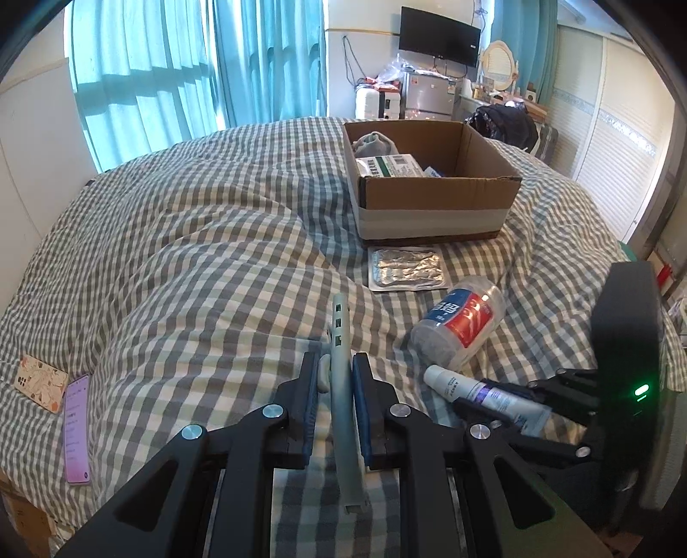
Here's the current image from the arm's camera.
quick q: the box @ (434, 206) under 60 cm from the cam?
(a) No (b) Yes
b
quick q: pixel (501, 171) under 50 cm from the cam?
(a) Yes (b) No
a
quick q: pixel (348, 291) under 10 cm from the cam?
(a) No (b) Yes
a
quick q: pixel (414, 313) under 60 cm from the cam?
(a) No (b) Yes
b
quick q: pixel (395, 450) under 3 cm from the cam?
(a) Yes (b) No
b
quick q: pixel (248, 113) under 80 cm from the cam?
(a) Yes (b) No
b
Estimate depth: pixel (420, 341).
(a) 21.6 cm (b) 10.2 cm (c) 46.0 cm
a
